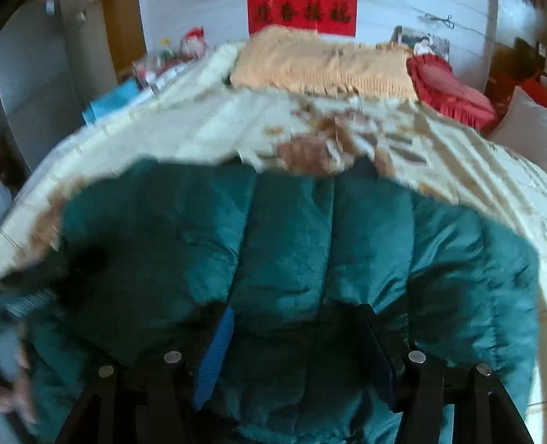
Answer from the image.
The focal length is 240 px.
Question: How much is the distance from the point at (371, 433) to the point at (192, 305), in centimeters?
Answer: About 11.8 cm apart.

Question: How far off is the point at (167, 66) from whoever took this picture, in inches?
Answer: Maybe 32.0 in.

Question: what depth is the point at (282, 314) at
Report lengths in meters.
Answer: 0.123 m.

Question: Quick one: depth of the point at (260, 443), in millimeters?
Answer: 85 mm or so.

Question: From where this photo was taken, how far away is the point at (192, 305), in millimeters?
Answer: It's 124 mm away.

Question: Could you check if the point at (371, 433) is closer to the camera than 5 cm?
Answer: No.

